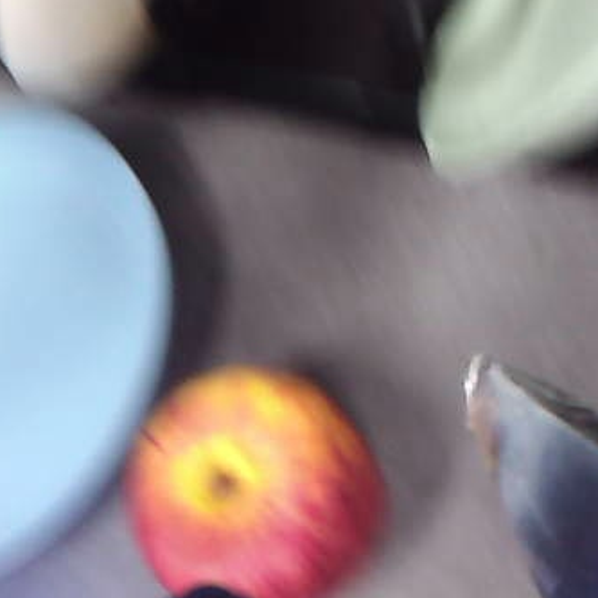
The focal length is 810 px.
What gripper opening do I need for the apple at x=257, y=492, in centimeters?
6.8
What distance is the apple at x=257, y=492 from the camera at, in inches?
8.8
